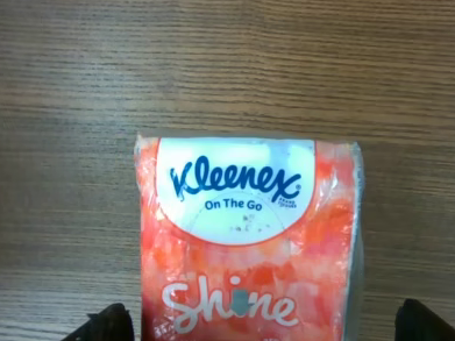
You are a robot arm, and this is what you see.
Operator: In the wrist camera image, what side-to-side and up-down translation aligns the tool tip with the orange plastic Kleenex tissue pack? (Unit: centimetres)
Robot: left: 0.2; up: 2.5
